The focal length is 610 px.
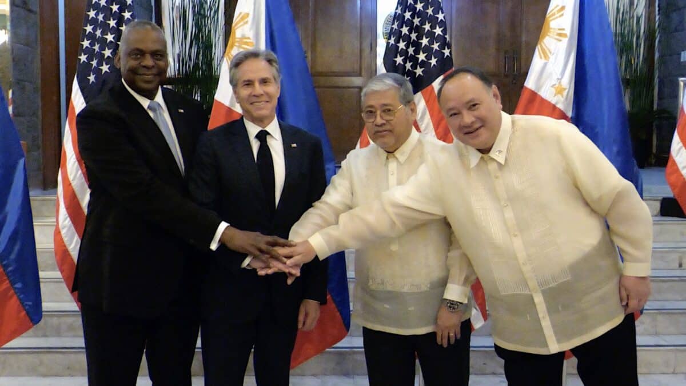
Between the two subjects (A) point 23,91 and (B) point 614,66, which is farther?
(A) point 23,91

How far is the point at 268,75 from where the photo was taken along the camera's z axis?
1875 mm

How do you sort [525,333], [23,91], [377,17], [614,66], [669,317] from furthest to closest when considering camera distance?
[377,17] → [23,91] → [669,317] → [614,66] → [525,333]

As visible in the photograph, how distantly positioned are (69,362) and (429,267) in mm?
2310

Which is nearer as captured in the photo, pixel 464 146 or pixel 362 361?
pixel 464 146

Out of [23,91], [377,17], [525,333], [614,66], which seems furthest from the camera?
[377,17]

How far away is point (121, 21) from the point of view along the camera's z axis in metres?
3.15

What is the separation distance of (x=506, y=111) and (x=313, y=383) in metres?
4.87

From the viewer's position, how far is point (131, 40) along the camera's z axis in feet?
5.98

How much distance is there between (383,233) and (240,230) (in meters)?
0.43

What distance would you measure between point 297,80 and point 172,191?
127 centimetres

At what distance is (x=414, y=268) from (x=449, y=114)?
50cm

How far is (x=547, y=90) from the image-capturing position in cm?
299

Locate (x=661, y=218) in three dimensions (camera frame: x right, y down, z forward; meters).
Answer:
(2.30, 0.18, 4.42)

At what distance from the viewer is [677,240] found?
4.24 m

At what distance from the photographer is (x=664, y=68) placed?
7.60 metres

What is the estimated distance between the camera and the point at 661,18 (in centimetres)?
750

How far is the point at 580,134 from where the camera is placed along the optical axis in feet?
5.46

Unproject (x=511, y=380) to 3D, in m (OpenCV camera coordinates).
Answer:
(0.49, 0.54, 1.77)

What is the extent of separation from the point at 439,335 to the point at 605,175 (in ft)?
2.16

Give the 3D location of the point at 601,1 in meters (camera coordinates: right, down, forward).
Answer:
(1.23, -0.91, 2.91)

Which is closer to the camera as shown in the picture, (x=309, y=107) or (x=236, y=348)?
(x=236, y=348)

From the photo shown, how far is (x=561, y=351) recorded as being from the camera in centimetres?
171
